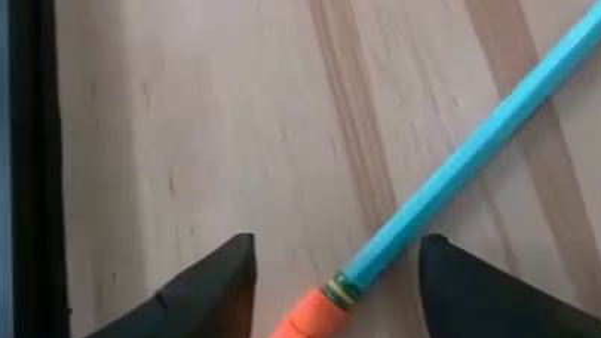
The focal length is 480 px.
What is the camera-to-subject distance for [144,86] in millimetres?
143

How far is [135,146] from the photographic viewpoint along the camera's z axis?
13.9 centimetres

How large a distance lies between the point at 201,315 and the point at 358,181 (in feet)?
0.213

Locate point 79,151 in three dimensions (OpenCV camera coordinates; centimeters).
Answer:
(-6.6, -0.5, 14.3)

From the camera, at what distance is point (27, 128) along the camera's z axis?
0.140 metres

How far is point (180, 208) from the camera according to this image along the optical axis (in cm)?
13.2

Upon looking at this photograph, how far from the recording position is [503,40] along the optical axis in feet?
0.405

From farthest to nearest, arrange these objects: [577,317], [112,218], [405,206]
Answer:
[112,218] > [405,206] > [577,317]

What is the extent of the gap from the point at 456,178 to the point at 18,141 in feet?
0.392

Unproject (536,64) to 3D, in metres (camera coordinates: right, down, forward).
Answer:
(0.059, -0.026, 0.120)

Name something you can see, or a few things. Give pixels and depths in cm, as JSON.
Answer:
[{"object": "light-blue pencil", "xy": [521, 98], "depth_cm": 11.4}]

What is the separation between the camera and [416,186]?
12.0 cm

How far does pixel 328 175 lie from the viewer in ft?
0.410

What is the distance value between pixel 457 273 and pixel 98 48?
125 mm

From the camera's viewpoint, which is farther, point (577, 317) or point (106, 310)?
point (106, 310)

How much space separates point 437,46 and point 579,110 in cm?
3.8

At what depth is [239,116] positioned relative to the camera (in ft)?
0.440
